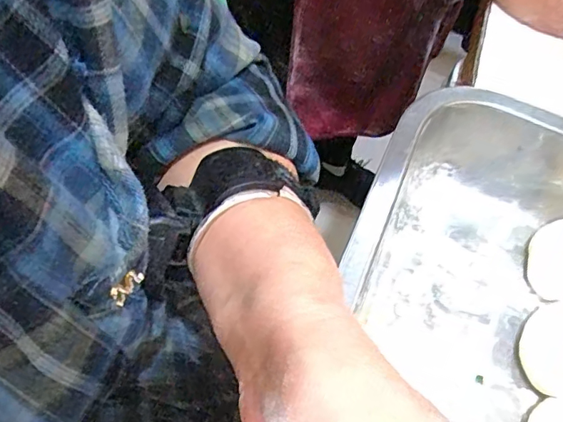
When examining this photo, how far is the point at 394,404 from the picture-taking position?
0.494ft

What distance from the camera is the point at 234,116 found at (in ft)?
0.85

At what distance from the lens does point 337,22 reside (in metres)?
0.67

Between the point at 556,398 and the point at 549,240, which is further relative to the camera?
the point at 549,240

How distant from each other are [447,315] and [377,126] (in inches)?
22.96

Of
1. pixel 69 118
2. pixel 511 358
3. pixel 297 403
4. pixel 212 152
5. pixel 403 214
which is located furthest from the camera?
pixel 403 214

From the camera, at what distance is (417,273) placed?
0.32m

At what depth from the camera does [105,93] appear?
18.8cm

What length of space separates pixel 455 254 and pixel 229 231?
17.1 centimetres

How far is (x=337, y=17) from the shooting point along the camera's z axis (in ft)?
2.17

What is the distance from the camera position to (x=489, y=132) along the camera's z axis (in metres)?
0.32

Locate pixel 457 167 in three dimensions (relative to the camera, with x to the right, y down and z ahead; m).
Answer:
(0.116, -0.029, 0.338)

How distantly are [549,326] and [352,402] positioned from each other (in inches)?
8.05

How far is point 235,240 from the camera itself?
0.21 metres

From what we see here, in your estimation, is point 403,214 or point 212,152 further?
point 403,214

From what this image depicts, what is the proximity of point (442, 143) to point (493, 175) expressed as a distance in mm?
40

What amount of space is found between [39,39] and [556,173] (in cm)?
29.2

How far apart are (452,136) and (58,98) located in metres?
0.24

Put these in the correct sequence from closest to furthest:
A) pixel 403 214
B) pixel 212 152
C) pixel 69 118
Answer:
pixel 69 118, pixel 212 152, pixel 403 214

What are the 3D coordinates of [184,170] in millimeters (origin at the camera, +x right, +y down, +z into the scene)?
(-48, -20, 259)

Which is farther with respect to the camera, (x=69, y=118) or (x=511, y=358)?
(x=511, y=358)

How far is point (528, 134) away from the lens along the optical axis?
30.8 centimetres

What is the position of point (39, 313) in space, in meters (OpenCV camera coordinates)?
(-0.078, 0.033, 0.170)
